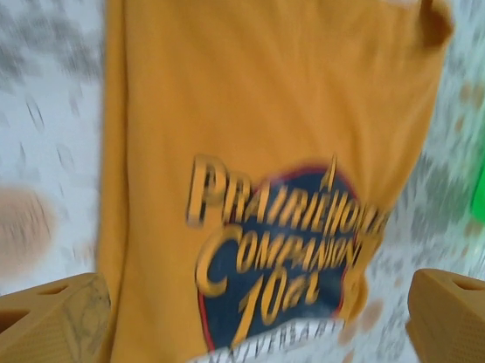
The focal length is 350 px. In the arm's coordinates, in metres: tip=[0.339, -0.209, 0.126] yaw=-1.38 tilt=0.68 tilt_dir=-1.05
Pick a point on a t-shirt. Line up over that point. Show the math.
T-shirt: at (273, 75)
Spot straight below the gripper: (132, 192)
Offset right in the image ≈ 0.086 m
Offset up in the image ≈ 0.057 m
Image right, in the arm's axes = (cos(yaw), sin(yaw)) = (cos(-1.38), sin(-1.38)) = (0.190, -0.982)
Image up, in the arm's axes = (-sin(yaw), cos(yaw)) = (0.982, 0.190)
Move = offset right × image right + offset up × image up = 0.086 × (0.190, -0.982) + 0.057 × (0.982, 0.190) = (0.072, -0.074) m
New position = tip + move = (0.339, -0.209) + (0.072, -0.074) = (0.411, -0.283) m
Distance to move = √(0.072² + (-0.074)²) = 0.103 m
Already lined up (within 0.02 m)? 0.103 ≥ 0.02, so no
